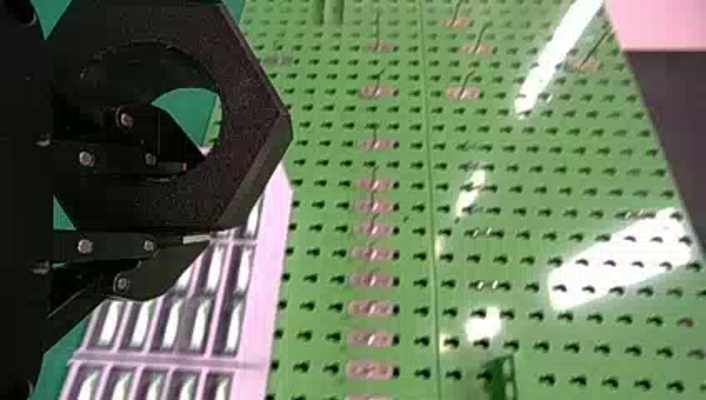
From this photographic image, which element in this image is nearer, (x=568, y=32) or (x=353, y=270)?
(x=353, y=270)

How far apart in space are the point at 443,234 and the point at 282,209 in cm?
31.0

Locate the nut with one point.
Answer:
[250,125]

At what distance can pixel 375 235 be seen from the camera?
2.251 feet

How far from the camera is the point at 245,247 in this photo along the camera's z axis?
522mm

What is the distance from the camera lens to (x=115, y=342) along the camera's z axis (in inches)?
18.37

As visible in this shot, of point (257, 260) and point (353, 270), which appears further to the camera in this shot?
point (353, 270)

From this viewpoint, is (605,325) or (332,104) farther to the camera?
(332,104)

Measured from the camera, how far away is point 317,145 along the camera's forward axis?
782mm

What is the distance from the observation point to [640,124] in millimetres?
788

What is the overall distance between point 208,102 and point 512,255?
721 millimetres

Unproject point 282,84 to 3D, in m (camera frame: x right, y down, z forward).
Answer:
(-0.175, -0.288, 0.867)

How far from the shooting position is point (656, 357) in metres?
0.580

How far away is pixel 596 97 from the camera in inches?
32.45

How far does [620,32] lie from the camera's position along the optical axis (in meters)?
1.072

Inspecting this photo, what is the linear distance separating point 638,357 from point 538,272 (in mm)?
194

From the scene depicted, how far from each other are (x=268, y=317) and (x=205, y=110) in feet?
1.607

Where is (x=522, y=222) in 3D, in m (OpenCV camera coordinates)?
(0.322, 0.037, 0.691)
